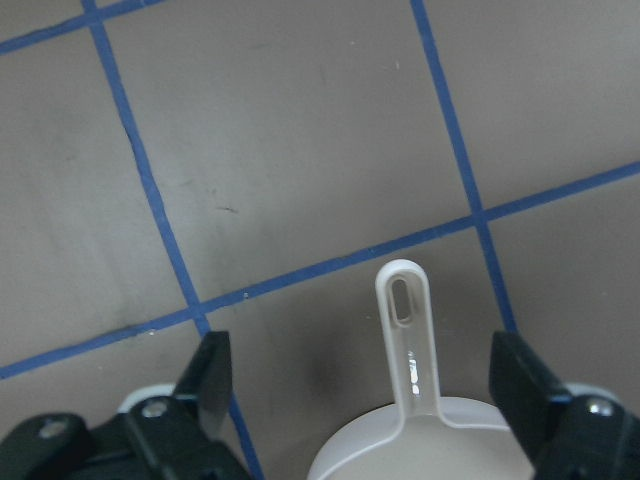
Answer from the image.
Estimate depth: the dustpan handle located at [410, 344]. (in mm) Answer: roughly 369 mm
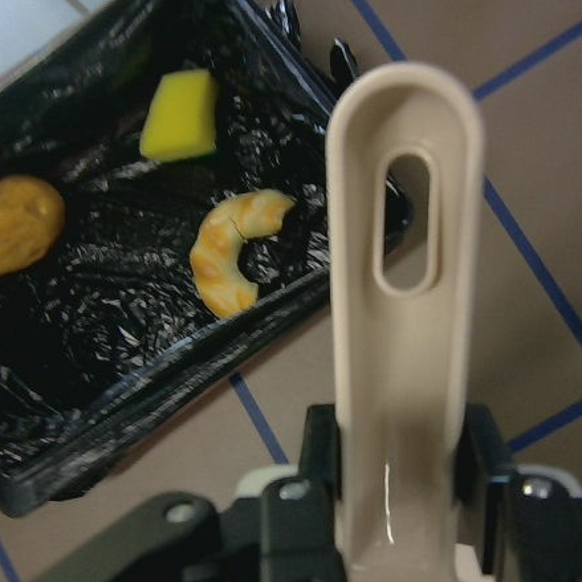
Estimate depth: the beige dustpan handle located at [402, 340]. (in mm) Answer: roughly 146 mm
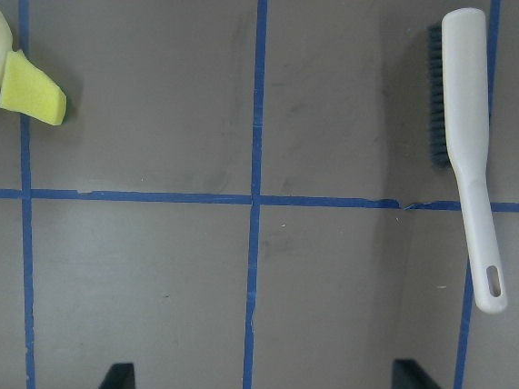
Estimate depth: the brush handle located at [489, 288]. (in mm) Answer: roughly 372 mm
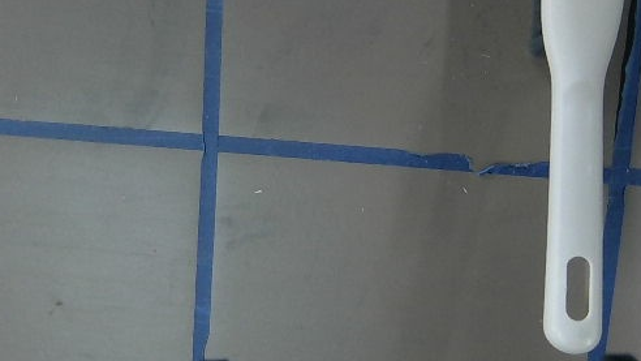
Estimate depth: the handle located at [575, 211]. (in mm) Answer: roughly 271 mm
